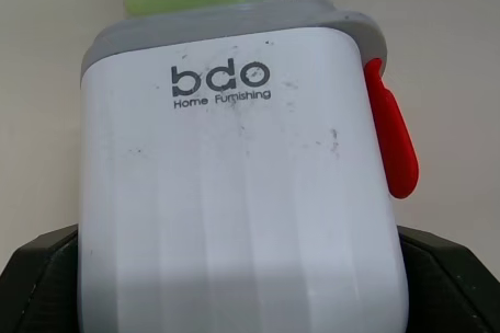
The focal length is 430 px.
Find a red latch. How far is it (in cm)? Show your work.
Pixel: (401, 163)
Edges: (378, 59), (408, 195)
Size in pixels = sqrt((408 - 378)^2 + (195 - 59)^2) = 139 px
Real size: about 3.2 cm
Distance from the camera = focal length * real size / size in pixels = 430 * 3.2 / 139 = 9.9 cm
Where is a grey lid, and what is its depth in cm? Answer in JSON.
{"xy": [286, 12], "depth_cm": 8.9}
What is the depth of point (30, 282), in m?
0.069
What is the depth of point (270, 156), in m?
0.076
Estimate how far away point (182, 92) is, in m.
0.084
